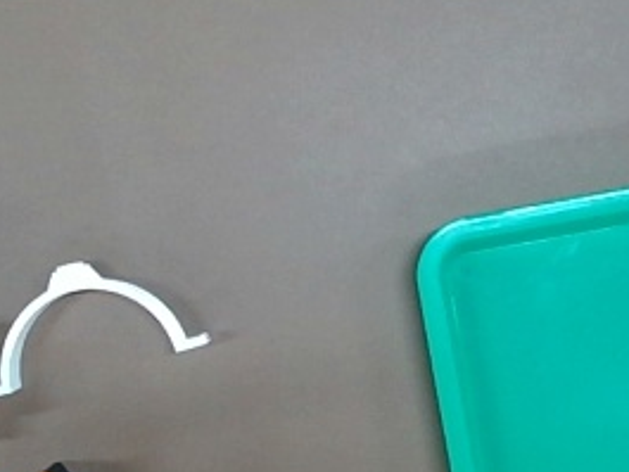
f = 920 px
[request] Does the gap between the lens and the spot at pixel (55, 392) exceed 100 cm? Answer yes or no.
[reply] no
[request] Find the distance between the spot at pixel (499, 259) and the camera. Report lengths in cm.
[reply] 60.5 cm
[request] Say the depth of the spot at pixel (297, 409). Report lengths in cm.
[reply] 60.9 cm
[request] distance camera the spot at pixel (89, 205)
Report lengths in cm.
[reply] 61.1 cm
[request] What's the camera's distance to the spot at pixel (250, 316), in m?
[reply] 0.609 m
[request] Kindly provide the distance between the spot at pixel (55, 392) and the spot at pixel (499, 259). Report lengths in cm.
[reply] 30.8 cm
